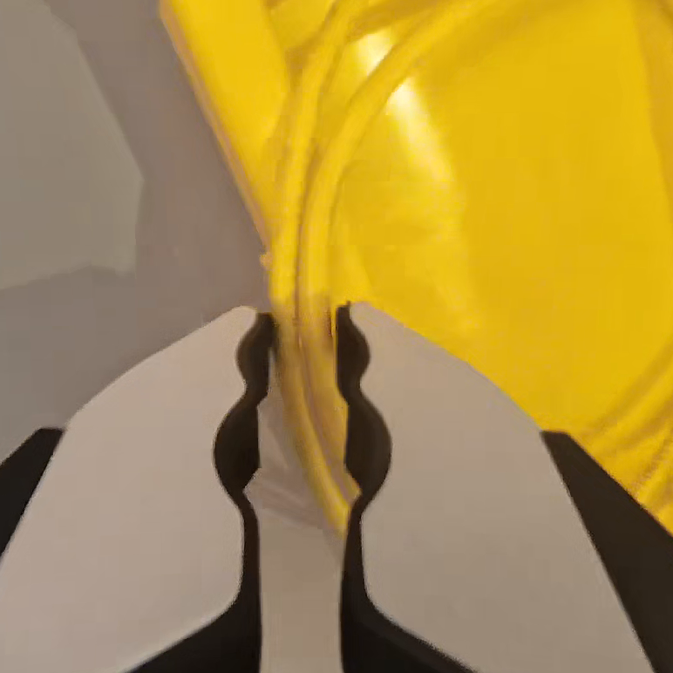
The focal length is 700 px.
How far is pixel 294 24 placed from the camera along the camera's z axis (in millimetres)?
172

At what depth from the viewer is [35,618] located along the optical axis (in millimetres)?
67

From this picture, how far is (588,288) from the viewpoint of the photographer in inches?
8.84

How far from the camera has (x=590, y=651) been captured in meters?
0.067

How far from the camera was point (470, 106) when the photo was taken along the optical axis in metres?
0.198

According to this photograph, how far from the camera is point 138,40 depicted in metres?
0.174

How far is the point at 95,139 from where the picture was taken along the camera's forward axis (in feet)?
0.580
